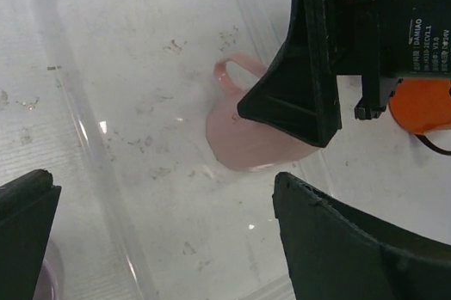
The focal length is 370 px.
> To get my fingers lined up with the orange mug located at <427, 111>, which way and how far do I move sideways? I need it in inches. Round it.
12 in to the right
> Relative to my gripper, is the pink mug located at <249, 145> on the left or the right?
right
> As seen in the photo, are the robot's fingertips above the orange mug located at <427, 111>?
no
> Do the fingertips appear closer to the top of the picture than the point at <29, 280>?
yes
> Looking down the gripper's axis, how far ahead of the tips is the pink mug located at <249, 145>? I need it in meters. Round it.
0.15 m
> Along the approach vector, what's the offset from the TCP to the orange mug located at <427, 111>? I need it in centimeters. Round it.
23 cm
